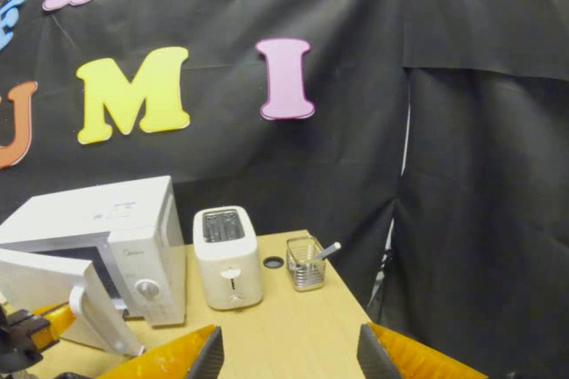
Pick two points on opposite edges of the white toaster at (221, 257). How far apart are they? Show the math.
True size ~ 11.2 cm
Edges: (197, 262), (257, 252)
Size in pixels = sqrt((257 - 197)**2 + (262 - 252)**2) = 61 px
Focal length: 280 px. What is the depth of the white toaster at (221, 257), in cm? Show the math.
Distance = focal length * true size / size in pixels = 280 * 11.2 / 61 = 51.4 cm
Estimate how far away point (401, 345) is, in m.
0.109
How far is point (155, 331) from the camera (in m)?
0.482
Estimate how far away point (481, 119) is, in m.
0.572
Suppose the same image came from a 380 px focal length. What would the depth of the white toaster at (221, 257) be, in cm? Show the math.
Distance = focal length * true size / size in pixels = 380 * 11.2 / 61 = 69.8 cm
